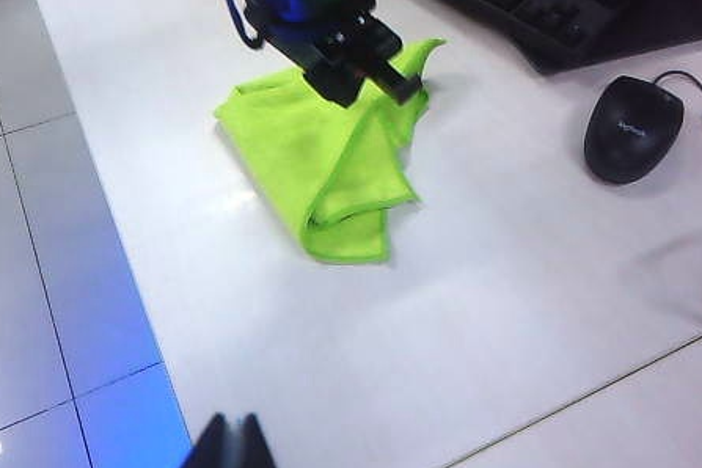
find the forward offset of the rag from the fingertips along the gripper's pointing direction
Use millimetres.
Around 370 millimeters to go.
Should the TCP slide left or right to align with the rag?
Right!
